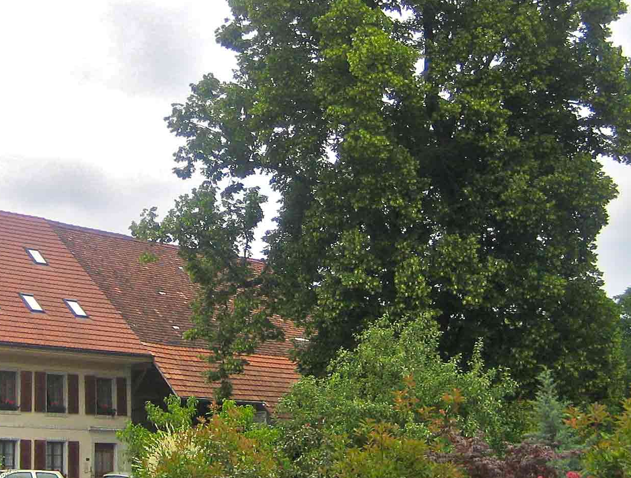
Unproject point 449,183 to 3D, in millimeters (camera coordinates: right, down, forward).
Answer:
(2950, -1237, 24244)

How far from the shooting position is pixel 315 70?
79.6ft

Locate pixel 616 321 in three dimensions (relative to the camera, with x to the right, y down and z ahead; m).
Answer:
(6.64, 1.83, 24.75)

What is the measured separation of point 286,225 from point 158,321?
50.7 feet

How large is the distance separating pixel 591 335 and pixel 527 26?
6751mm

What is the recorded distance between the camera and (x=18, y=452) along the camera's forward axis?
3390 centimetres

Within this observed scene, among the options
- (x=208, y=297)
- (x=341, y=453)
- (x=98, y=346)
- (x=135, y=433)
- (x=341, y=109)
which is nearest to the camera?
(x=341, y=453)

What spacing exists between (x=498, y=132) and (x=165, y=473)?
1172 centimetres

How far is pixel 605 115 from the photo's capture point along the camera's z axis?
24.2 meters

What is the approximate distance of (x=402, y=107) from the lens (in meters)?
23.0

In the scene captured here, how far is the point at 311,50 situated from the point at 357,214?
4306 mm

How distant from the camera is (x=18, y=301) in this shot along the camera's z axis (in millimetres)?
36092

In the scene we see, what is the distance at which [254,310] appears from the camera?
26.3 metres

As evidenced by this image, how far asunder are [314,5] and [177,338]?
18.2m

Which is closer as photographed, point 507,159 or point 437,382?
point 437,382

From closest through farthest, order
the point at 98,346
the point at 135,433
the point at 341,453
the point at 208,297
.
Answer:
the point at 341,453 < the point at 135,433 < the point at 208,297 < the point at 98,346

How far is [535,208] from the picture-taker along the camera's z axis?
74.3ft

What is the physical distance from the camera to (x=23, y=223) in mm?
41498

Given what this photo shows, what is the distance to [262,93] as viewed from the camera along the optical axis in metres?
24.0

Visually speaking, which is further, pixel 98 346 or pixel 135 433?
pixel 98 346

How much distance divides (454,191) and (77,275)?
2052 centimetres

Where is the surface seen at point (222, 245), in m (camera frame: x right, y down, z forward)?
(-2.27, 0.16, 26.19)

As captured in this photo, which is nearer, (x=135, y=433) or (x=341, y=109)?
(x=135, y=433)
